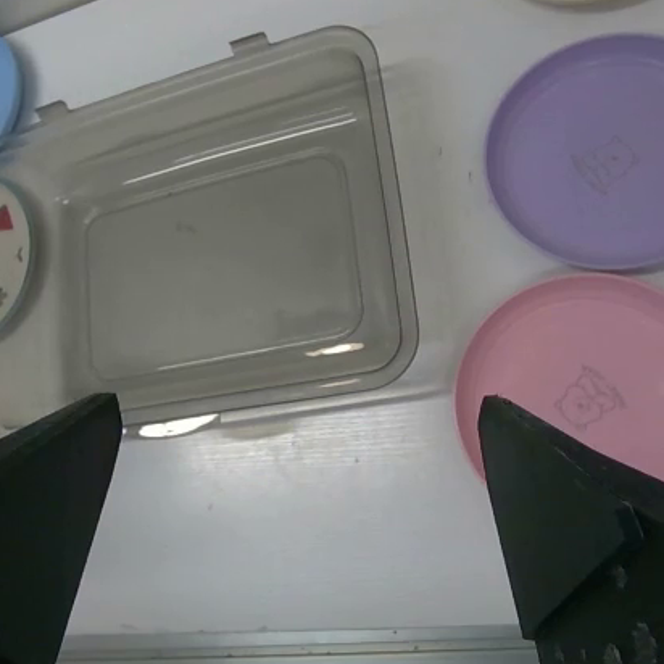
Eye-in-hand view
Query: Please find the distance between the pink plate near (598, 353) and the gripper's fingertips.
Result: around 41.3cm
